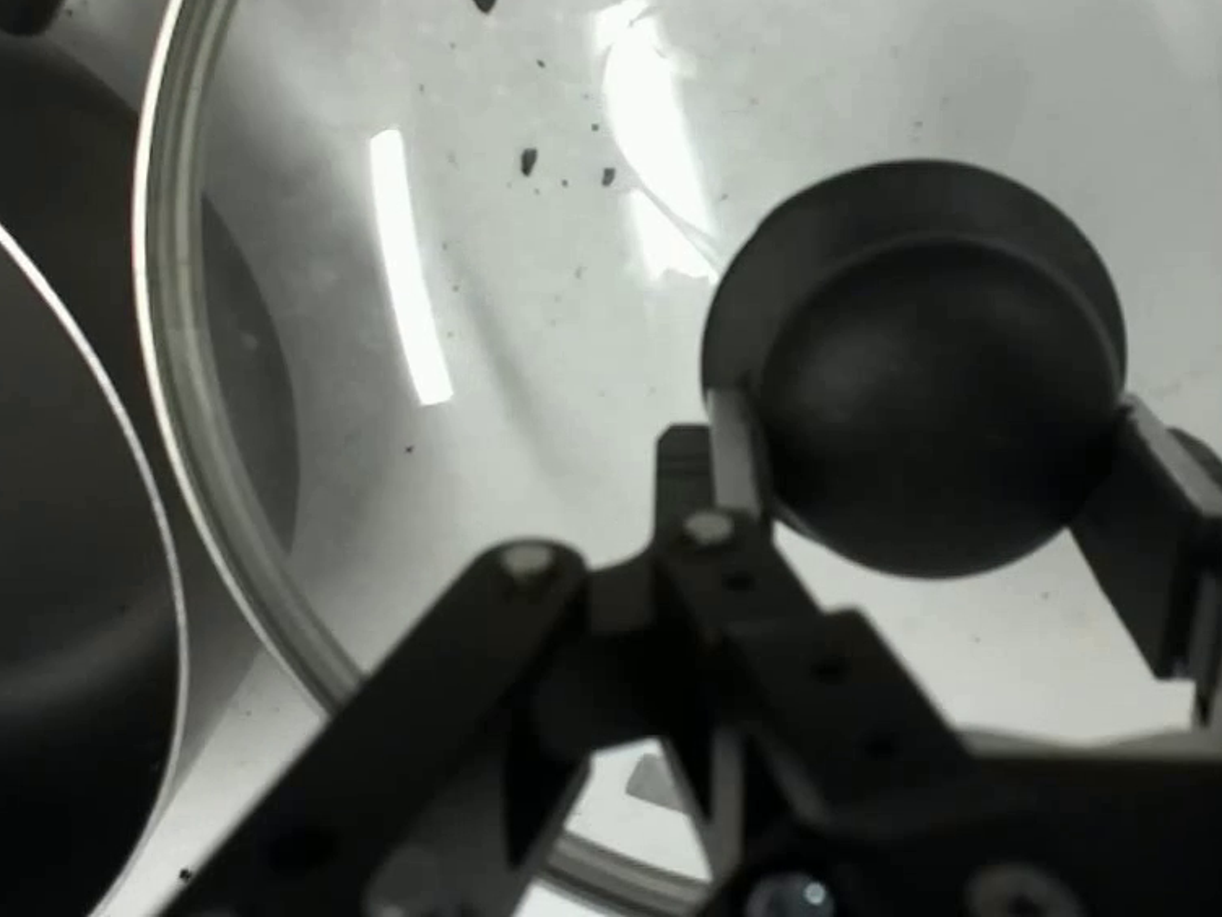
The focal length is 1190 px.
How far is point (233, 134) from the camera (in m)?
0.311
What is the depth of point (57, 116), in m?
0.253
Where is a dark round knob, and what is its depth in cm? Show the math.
Location: (915, 312)
Endpoints: (821, 183), (1034, 546)
Size in the image = √((1034 - 821)² + (546 - 183)²) = 421 px
Real size ≈ 5.9 cm
Depth = focal length · real size / size in the image = 1190 · 5.9 / 421 = 16.7 cm
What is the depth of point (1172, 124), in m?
0.306
